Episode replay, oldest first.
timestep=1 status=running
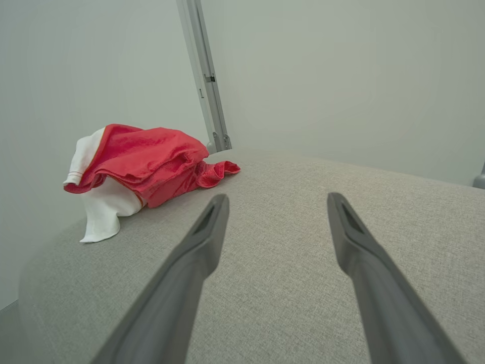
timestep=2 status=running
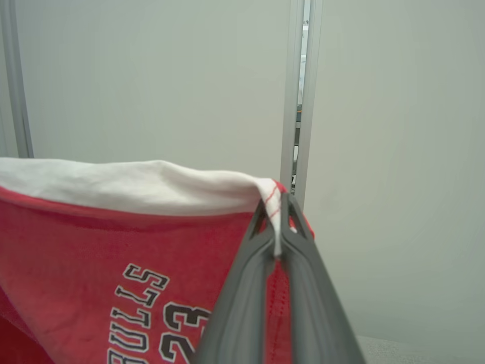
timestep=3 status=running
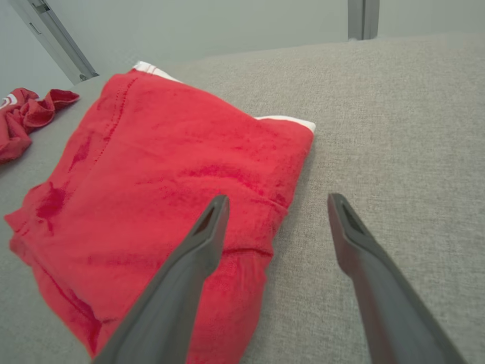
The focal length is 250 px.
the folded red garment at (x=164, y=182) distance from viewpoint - 5.9in
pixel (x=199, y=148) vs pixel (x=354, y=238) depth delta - 3.2in
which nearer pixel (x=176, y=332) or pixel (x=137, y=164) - pixel (x=176, y=332)
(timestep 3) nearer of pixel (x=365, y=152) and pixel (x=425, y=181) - pixel (x=425, y=181)
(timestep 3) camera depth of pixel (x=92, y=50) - 37.9in
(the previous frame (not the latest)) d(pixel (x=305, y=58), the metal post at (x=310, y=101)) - 4.4in
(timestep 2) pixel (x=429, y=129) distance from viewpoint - 22.7in
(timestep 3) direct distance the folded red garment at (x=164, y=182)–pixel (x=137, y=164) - 0.9in
